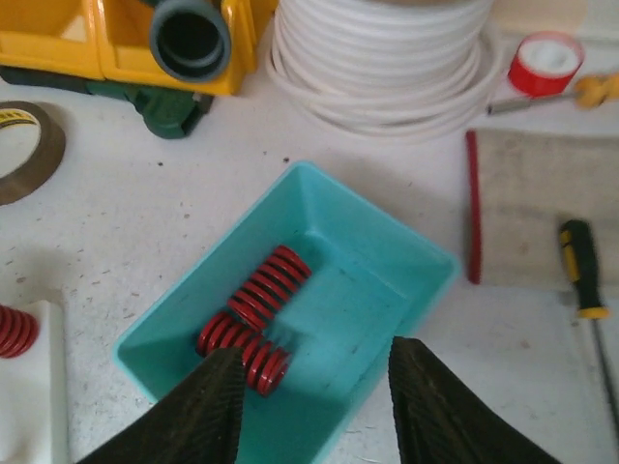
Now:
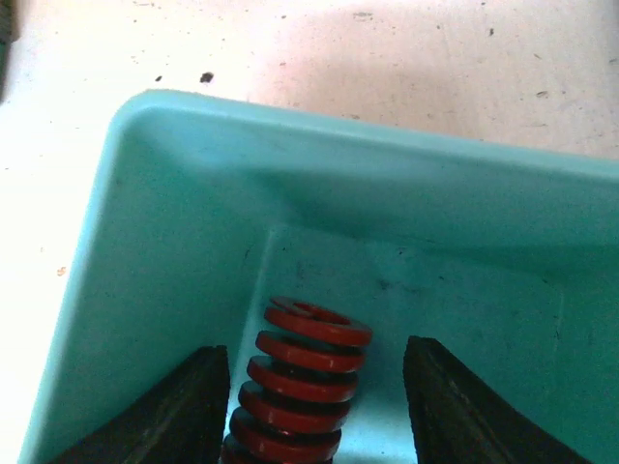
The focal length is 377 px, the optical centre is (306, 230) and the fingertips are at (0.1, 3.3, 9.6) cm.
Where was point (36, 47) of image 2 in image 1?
[214, 120]
